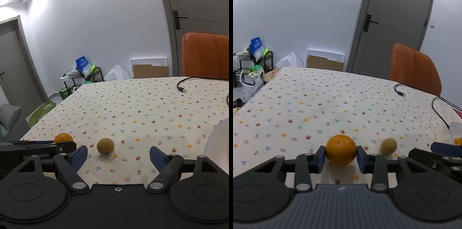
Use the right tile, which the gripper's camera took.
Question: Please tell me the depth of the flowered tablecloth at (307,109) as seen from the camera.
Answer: It's 0.239 metres away.

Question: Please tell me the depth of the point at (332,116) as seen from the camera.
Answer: It's 0.239 metres away.

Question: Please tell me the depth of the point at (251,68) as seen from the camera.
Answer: It's 1.156 metres away.

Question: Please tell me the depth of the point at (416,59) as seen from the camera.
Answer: It's 0.611 metres away.

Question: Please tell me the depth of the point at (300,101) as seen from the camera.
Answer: It's 0.252 metres away.

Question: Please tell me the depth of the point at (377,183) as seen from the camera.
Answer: It's 0.063 metres away.

